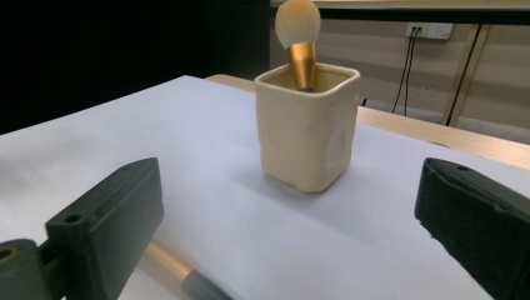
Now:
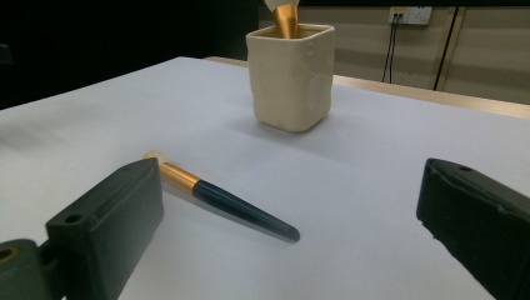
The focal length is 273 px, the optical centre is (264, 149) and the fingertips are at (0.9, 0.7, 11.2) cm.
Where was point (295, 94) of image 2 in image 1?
[311, 154]
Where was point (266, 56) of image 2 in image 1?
[278, 109]
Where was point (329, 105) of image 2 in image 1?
[349, 158]
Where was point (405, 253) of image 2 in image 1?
out of view
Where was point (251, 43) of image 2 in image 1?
[261, 91]
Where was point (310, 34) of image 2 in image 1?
[331, 82]
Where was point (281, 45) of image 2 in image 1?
[297, 100]
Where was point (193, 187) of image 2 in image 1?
[184, 281]
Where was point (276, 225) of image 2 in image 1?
out of view
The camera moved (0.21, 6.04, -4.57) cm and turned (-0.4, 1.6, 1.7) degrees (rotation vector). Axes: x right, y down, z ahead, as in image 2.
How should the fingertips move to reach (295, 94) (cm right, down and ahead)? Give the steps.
In image 1: (311, 154)
Lens distortion: small
Corrected for the turn = (311, 154) rotated by (0.4, -1.6, -1.7) degrees = (303, 151)
Disparity in y = 151 - 94 = 57 px
Pixels from centre = 151 - 149 = 2 px
Depth = (focal length × move down - pixels from centre × move ahead) / disparity = (273 × 6.04 - 2 × (-4.57)) / 57 = (1648.92 - (-9.14)) / 57 = 1658.06 / 57 = 29.1 cm
Right of the camera = (x - centre x) × depth / focal length = (295 - 264) × 29.1 / 273 = 3.3 cm
Down from the camera = (y - centre y) × depth / focal length = (94 - 149) × 29.1 / 273 = -5.9 cm
Offset = (right, down, depth) - fingertips = (3.3, -5.9, 29.1) - (0.9, 0.7, 11.2) = (2.4, -6.6, 17.9) cm
Between the fingers? no
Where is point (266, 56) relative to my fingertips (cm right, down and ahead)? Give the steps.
In image 1: (278, 109)
Lens distortion: small
Corrected for the turn = (278, 109) rotated by (0.4, -1.6, -1.7) degrees = (269, 107)
Disparity in y = 107 - 56 = 51 px
Pixels from centre = 107 - 149 = -42 px
Depth = (focal length × move down - pixels from centre × move ahead) / disparity = (273 × 6.04 - (-42) × (-4.57)) / 51 = (1648.92 - 191.94) / 51 = 1456.98 / 51 = 28.6 cm
Right of the camera = (x - centre x) × depth / focal length = (266 - 264) × 28.6 / 273 = 0.2 cm
Down from the camera = (y - centre y) × depth / focal length = (56 - 149) × 28.6 / 273 = -9.7 cm
Offset = (right, down, depth) - fingertips = (0.2, -9.7, 28.6) - (0.9, 0.7, 11.2) = (-0.7, -10.4, 17.4) cm
Between the fingers? no
